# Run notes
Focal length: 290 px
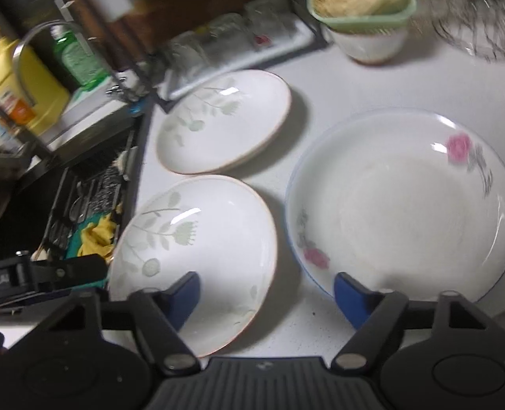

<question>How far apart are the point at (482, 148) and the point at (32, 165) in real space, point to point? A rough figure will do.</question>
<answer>About 36 inches</answer>
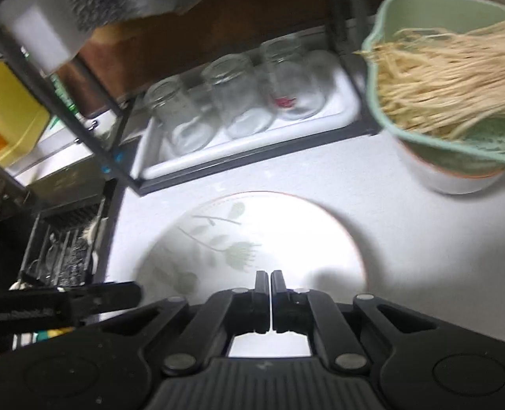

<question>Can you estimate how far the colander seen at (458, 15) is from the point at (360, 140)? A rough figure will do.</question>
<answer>About 7 inches</answer>
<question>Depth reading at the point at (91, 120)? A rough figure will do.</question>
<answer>About 15 inches</answer>
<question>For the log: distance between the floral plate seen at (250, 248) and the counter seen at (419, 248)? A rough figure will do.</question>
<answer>About 6 inches</answer>
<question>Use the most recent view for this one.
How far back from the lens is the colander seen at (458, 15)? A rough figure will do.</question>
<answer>About 6 inches</answer>
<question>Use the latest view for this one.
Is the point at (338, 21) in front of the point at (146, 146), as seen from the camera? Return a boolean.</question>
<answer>True</answer>
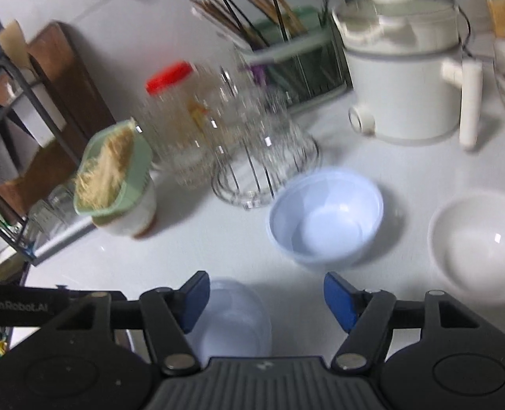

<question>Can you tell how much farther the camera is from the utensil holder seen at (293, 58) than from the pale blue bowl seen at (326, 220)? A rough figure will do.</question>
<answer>About 5 inches</answer>
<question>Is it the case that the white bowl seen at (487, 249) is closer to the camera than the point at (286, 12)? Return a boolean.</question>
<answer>True</answer>
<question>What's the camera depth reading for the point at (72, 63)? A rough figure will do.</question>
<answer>About 16 inches</answer>
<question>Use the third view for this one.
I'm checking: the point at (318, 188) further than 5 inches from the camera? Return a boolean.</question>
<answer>True</answer>
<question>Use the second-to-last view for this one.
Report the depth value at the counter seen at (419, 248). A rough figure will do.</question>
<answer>About 8 inches</answer>
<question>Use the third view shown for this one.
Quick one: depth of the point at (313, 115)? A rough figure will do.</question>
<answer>About 19 inches</answer>
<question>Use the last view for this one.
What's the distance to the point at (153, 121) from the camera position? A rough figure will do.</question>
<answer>About 15 inches</answer>
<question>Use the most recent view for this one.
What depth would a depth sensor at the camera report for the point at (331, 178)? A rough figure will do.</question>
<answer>About 12 inches</answer>
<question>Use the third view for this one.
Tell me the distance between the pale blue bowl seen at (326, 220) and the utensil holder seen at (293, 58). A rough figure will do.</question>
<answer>About 11 inches</answer>
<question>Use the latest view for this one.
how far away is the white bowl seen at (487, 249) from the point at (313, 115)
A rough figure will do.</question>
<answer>About 14 inches</answer>
